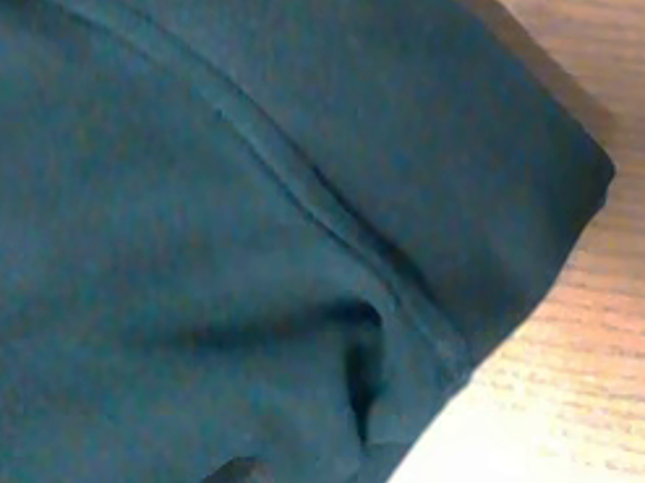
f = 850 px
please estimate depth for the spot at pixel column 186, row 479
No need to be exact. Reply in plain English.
Close to 22 cm.

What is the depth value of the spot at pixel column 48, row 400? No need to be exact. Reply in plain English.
23 cm from the camera.

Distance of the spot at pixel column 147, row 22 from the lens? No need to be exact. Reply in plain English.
Estimated at 23 cm.

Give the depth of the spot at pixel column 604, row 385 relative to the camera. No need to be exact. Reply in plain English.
Depth: 21 cm.

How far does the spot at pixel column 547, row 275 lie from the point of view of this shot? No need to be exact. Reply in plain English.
Depth: 21 cm.

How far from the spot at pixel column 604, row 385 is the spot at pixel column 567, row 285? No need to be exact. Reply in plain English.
My estimate is 3 cm.

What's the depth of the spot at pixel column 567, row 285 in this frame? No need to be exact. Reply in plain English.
About 22 cm.

